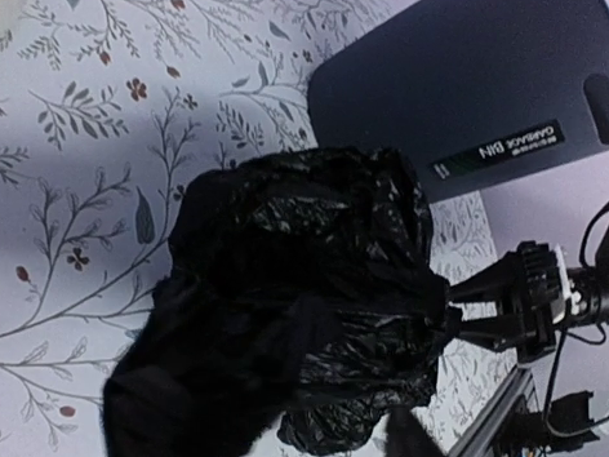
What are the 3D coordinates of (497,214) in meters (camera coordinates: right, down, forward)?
(0.399, -0.025, 0.852)

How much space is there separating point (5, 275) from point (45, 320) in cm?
3.0

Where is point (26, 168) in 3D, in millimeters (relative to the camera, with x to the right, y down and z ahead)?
(-148, -30, 201)

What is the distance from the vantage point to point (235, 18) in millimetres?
375

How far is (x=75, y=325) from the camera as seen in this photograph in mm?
203

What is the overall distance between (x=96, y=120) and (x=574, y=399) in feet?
2.300

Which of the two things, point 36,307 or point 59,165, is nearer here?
point 36,307

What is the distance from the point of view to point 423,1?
351mm

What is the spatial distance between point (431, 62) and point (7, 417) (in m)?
0.374

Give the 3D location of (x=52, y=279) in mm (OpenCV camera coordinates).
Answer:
(-129, 28, 199)

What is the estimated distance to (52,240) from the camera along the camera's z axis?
0.205 metres

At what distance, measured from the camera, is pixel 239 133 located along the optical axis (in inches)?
13.35

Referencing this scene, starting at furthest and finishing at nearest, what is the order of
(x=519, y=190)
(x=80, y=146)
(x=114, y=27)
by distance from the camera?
(x=519, y=190), (x=114, y=27), (x=80, y=146)

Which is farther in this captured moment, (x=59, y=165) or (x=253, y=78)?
(x=253, y=78)

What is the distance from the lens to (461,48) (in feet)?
1.030

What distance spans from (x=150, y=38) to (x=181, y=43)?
0.097ft

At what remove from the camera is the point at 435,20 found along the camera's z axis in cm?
33.0

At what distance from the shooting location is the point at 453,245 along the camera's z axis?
624 mm

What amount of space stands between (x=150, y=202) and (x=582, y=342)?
2.810ft

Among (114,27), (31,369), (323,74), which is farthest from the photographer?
(323,74)

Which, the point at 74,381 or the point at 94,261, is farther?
the point at 94,261

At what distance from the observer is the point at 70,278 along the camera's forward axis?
208mm

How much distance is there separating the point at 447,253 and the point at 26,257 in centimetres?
52.8
